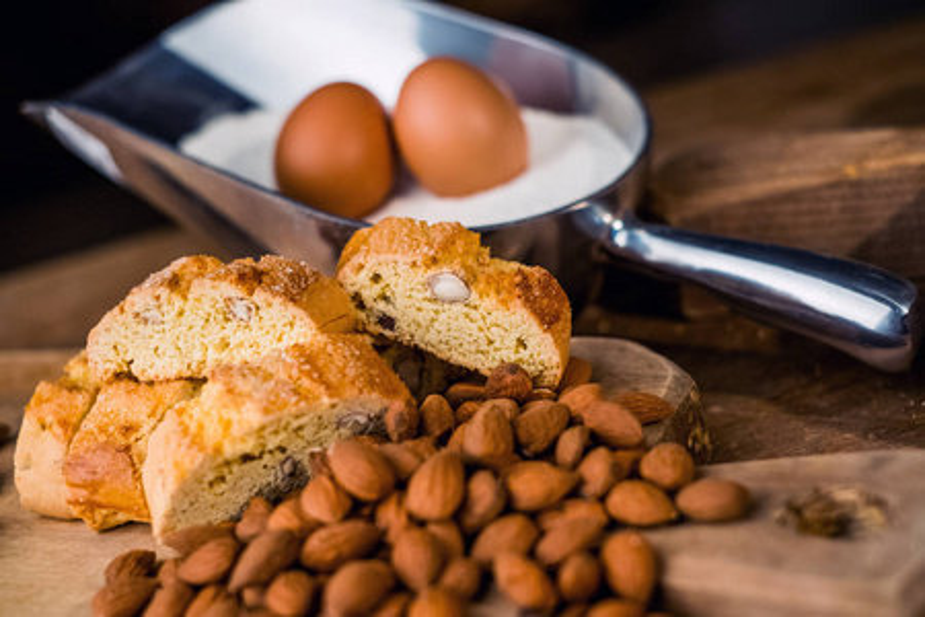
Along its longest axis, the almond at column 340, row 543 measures 0.022 m.
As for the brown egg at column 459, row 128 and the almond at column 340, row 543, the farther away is the brown egg.
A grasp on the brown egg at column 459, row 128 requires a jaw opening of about 0.043 m.
